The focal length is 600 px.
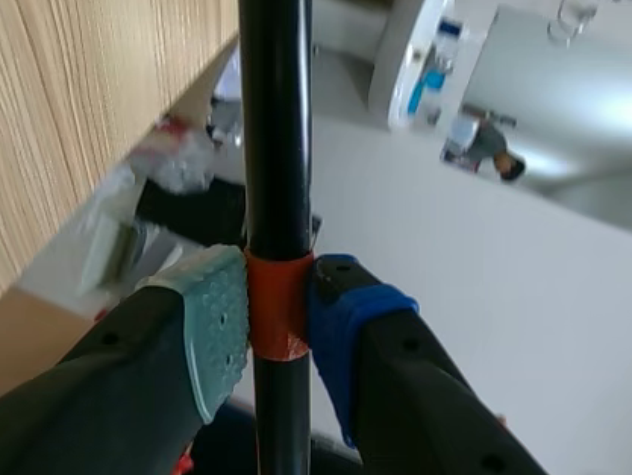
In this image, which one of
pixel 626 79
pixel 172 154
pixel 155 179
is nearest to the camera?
pixel 172 154

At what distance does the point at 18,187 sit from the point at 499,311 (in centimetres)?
213.6

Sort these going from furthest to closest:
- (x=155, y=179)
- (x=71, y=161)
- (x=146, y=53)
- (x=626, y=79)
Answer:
1. (x=626, y=79)
2. (x=155, y=179)
3. (x=146, y=53)
4. (x=71, y=161)

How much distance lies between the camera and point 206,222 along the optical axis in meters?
1.986

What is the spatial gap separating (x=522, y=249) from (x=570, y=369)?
48.5 cm

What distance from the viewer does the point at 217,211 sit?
1.978 metres

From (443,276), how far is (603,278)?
1.925 ft

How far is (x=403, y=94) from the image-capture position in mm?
2051

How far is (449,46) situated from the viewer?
2171 mm

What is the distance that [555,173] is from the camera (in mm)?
2160

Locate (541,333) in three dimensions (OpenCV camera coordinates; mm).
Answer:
(845, 358, 2183)

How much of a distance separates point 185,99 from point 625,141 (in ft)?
5.084

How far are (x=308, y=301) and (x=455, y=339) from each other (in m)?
2.199

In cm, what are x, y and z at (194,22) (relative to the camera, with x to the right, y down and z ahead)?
(-7.1, -12.6, 35.3)

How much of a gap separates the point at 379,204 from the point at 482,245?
0.416 meters

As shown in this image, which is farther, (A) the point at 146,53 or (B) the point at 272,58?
(A) the point at 146,53

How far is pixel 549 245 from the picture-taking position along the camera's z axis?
2171mm

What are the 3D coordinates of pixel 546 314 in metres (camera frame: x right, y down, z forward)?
(0.860, 0.289, 2.180)

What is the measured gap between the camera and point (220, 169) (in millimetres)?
1989

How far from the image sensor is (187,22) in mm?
345

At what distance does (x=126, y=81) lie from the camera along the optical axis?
0.307 meters

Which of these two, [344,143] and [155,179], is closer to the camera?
[155,179]

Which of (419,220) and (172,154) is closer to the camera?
(172,154)
